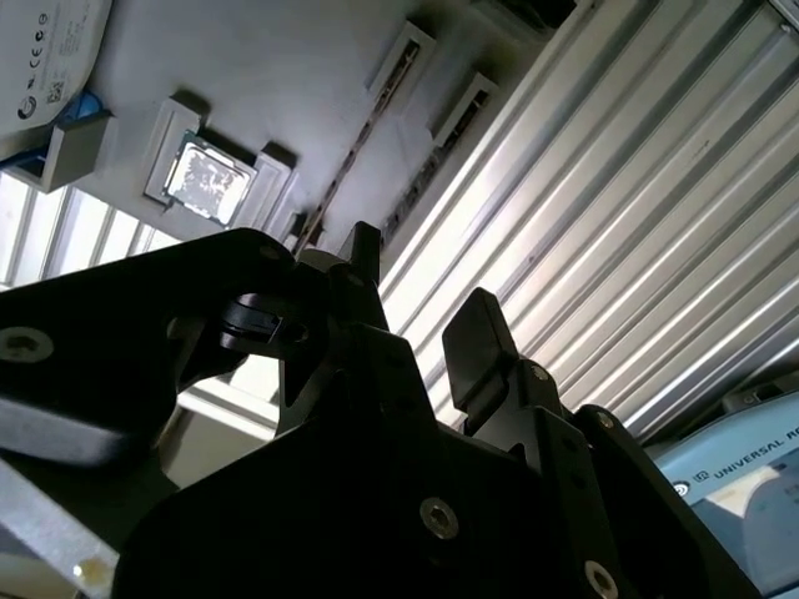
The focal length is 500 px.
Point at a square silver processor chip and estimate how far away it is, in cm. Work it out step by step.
Pixel: (209, 181)
Endpoints: (175, 162), (241, 200)
Apparent size = √((241 − 175)² + (200 − 162)²) = 76 px
True size ≈ 3.6 cm
Depth = focal length × true size ÷ apparent size = 500 × 3.6 ÷ 76 = 23.7 cm
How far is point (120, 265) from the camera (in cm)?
8.5
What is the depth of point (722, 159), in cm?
25.4
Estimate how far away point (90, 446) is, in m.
0.06
